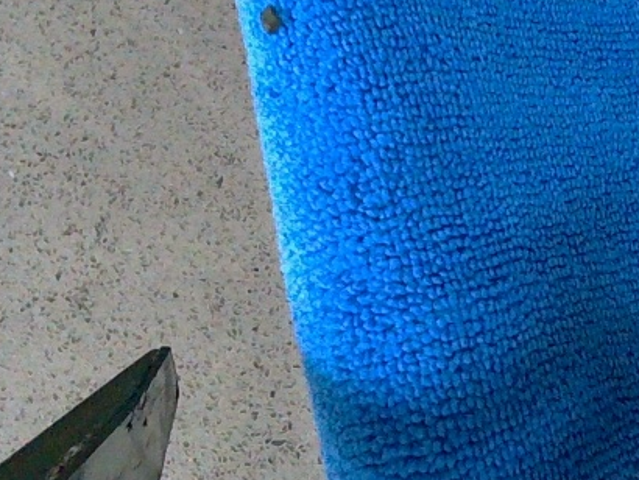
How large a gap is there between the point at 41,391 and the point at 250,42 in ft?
0.693

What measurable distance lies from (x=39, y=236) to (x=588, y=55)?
0.790ft

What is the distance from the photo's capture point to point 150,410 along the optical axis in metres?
0.091

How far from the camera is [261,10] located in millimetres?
107

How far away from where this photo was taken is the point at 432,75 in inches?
4.01

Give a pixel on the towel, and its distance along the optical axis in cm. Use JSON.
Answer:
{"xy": [488, 220], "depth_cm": 9.7}

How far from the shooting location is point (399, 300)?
0.091 meters

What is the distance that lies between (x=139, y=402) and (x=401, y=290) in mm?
40

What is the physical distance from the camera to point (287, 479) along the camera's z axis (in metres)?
0.242

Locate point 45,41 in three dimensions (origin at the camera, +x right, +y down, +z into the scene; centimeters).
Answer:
(-12.8, -9.4, 30.1)

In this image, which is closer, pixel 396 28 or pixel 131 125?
pixel 396 28

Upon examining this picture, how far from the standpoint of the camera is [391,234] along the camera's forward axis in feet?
0.305

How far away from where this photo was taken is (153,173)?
278 mm

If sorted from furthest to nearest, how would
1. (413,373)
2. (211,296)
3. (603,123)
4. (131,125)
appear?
1. (131,125)
2. (211,296)
3. (603,123)
4. (413,373)

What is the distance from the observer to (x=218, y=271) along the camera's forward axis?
264mm

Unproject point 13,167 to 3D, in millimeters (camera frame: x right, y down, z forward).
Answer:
(-138, -33, 290)

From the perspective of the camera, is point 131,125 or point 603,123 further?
point 131,125

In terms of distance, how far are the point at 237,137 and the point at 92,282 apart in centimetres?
8.8
